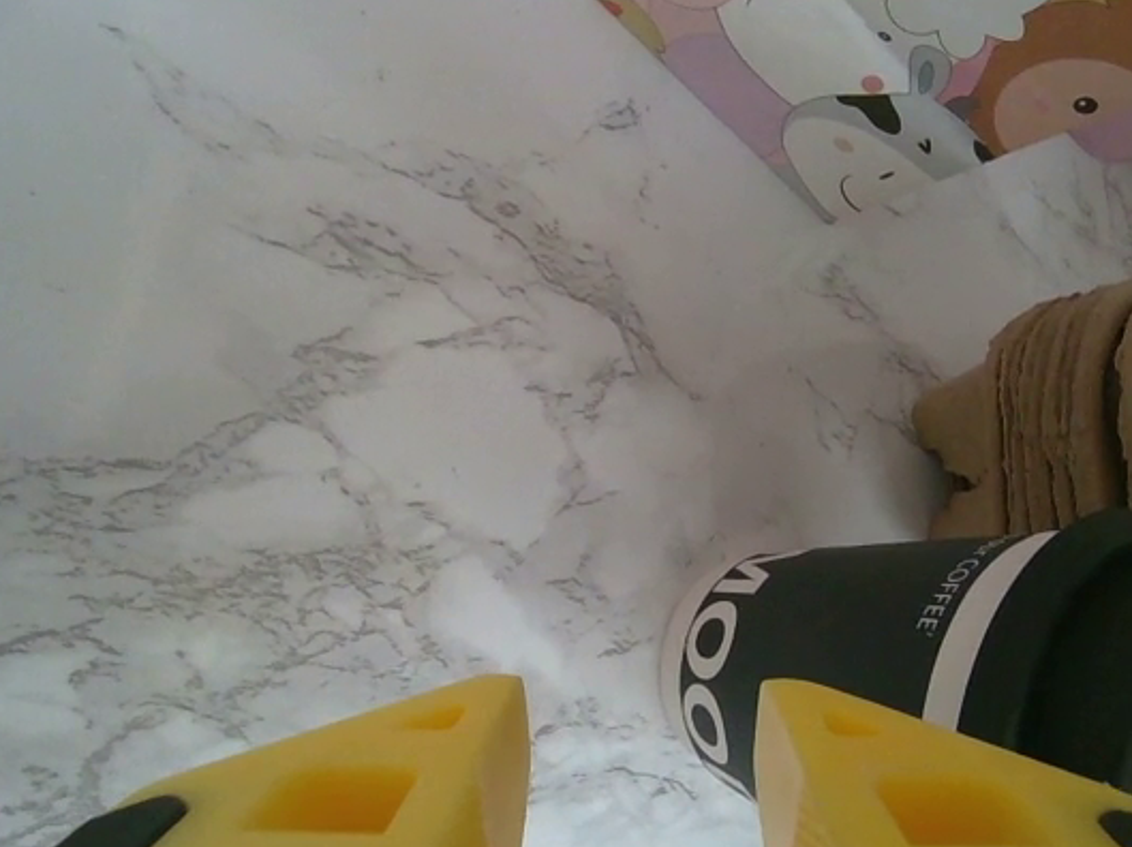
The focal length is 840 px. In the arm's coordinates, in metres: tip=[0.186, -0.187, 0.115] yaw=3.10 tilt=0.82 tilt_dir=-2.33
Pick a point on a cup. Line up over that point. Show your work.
Cup: pixel (919, 634)
Going straight down, the gripper lands at: (370, 623)
Gap right in the image: about 0.070 m
Gap up in the image: about 0.003 m
Image right, in the arm's axes = (cos(yaw), sin(yaw)) = (cos(3.10), sin(3.10)) = (-0.999, 0.042)
Image up, in the arm's axes = (-sin(yaw), cos(yaw)) = (-0.042, -0.999)
Move = gap right * image right + gap up * image up = 0.070 * (-0.999, 0.042) + 0.003 * (-0.042, -0.999) = (-0.070, 0.000) m
Goal = tip + move = (0.186, -0.187) + (-0.070, 0.000) = (0.116, -0.187) m
Distance to move = sqrt((-0.070)^2 + 0.000^2) = 0.070 m
Lined up to begin with (within 0.02 m)? 0.070 >= 0.02, so no
